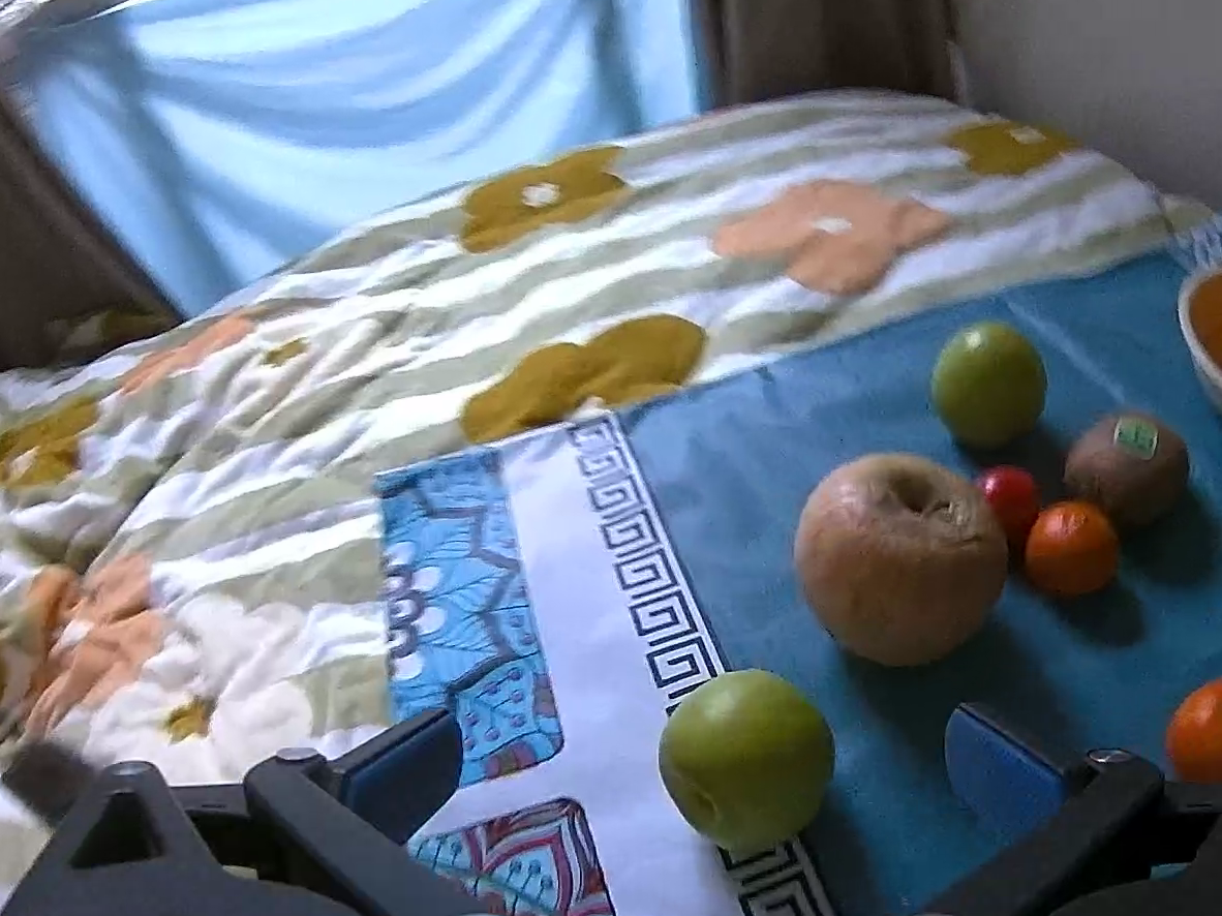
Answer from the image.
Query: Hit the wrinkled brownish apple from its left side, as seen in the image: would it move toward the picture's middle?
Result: No.
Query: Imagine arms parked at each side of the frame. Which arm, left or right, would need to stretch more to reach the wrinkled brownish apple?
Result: Left.
